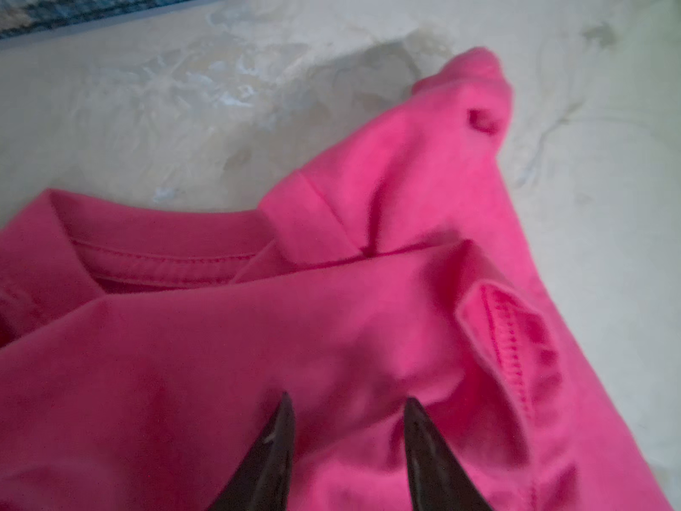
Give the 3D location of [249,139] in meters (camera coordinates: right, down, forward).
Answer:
(-0.038, -0.046, 0.120)

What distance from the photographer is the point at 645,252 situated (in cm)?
13.8

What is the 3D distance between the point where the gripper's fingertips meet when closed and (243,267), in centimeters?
5.8

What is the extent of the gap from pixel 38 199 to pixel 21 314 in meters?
0.037

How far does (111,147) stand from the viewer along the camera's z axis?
114 millimetres

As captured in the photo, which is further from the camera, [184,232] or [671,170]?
[671,170]

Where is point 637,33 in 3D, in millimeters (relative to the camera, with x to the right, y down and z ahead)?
(168, -117, 152)

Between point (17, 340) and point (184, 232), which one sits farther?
point (184, 232)

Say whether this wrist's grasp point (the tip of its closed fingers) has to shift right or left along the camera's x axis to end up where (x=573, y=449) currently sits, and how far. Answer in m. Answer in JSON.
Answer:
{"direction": "right", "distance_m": 0.084}

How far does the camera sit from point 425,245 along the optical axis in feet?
0.323

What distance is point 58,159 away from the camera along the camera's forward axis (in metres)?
0.111

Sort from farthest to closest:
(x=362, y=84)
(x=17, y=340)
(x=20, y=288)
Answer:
1. (x=362, y=84)
2. (x=20, y=288)
3. (x=17, y=340)

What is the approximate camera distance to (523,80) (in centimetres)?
14.0

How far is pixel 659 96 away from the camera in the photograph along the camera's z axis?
15.0 cm

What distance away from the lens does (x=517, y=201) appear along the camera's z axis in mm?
132

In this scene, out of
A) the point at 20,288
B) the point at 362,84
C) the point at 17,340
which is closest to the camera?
the point at 17,340

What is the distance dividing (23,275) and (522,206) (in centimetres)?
19.8

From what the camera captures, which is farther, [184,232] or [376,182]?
[184,232]

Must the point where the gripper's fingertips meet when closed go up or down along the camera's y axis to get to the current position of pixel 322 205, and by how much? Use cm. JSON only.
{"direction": "up", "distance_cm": 6.2}

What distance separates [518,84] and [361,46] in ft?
0.266

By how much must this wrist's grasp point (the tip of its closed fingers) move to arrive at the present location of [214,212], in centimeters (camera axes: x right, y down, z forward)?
(-5.2, -6.5, 2.0)

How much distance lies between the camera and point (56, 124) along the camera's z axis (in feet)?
0.369

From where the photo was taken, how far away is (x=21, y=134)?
0.111 m

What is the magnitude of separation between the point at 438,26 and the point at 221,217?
0.135 meters

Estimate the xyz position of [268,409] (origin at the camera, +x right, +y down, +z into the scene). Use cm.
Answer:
(-2.2, 4.3, 8.8)

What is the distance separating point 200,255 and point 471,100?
0.105 m

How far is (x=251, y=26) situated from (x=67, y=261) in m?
0.113
